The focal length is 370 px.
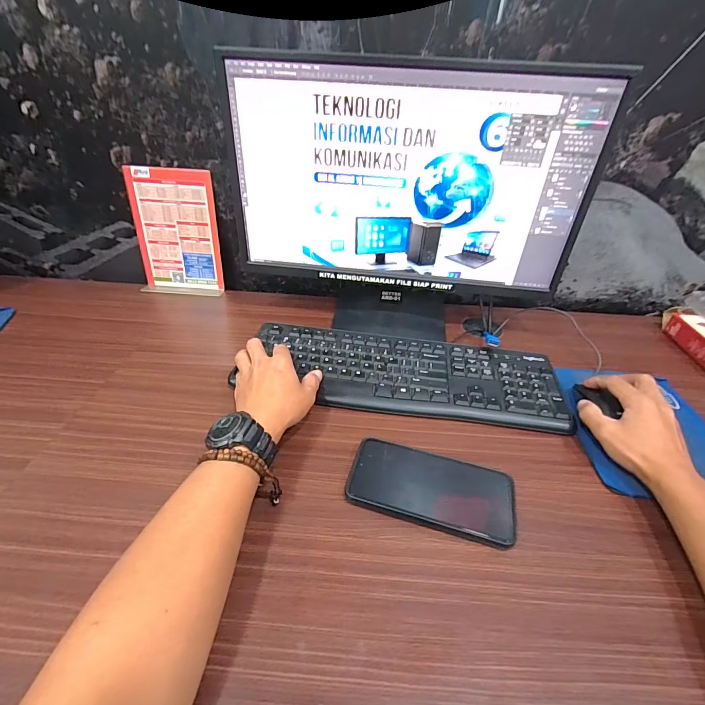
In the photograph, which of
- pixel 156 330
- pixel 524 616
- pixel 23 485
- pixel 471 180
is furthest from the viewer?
pixel 156 330

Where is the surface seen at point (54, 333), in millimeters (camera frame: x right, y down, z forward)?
(-464, -29, 573)

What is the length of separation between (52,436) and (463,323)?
0.602 metres

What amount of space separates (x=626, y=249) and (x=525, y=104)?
373 millimetres

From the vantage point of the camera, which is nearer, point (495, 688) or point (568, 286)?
point (495, 688)

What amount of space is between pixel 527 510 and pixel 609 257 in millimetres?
542

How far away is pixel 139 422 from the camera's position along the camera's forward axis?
1.413 ft

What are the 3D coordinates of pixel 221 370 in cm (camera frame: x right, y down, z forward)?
(-18.5, 2.5, 52.0)

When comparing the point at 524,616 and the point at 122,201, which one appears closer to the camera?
the point at 524,616

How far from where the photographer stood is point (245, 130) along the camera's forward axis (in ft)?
1.654

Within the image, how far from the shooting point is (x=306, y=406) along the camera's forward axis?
41.4cm

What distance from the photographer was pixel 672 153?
57.2 cm

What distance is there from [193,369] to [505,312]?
0.535 meters

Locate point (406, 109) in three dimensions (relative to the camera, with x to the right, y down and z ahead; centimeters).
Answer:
(6.9, -30.8, 46.6)

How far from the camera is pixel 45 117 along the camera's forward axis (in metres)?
0.598

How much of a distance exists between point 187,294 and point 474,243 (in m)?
0.523

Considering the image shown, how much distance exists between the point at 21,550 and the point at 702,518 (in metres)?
0.587

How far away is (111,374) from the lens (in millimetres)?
506

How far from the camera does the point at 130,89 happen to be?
1.859 feet

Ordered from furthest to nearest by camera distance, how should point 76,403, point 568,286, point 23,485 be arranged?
point 568,286 > point 76,403 > point 23,485

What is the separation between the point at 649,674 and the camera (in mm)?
265

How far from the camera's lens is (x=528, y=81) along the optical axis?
43.6cm

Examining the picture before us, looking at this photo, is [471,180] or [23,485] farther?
[471,180]
